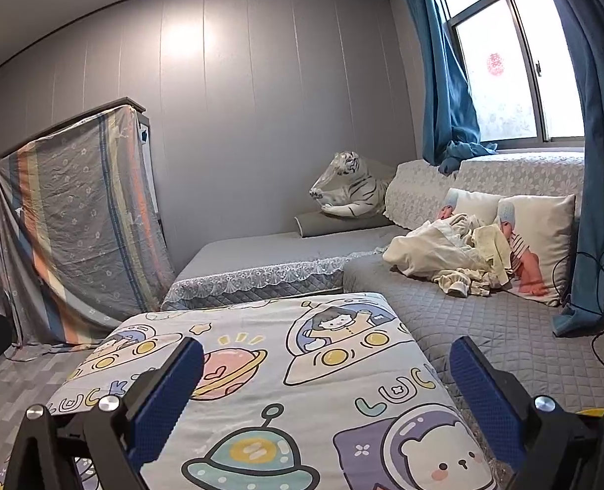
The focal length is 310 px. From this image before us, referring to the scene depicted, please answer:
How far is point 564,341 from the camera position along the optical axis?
0.529 m

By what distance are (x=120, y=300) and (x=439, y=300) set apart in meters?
2.027

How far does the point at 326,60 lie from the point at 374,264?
75.86 inches

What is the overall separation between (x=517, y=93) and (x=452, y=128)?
1.728 feet

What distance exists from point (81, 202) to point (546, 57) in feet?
10.099

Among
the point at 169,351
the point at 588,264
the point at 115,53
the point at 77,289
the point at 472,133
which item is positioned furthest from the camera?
the point at 115,53

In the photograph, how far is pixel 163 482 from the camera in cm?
25.7

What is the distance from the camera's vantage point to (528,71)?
3.914ft

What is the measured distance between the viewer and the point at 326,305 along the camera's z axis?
703 mm

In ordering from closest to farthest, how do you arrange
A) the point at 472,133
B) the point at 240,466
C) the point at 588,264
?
the point at 240,466, the point at 588,264, the point at 472,133

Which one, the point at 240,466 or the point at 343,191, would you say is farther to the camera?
the point at 343,191

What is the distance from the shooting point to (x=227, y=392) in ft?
1.456

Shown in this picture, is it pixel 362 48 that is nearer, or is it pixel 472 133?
pixel 472 133

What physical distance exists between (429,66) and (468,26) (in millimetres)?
551

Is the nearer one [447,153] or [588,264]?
[588,264]

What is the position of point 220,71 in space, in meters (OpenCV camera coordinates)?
(-0.711, -1.450, 2.190)

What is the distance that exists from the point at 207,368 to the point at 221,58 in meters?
2.498

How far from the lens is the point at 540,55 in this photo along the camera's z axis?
1.071 m

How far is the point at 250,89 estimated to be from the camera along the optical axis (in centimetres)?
226.5

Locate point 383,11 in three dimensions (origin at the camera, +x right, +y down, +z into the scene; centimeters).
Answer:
(73.1, -228.9, 223.8)

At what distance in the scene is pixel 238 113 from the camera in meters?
2.294

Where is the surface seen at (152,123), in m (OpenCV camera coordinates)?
(-1.272, -1.014, 2.194)

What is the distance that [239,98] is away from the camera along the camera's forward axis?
2268mm
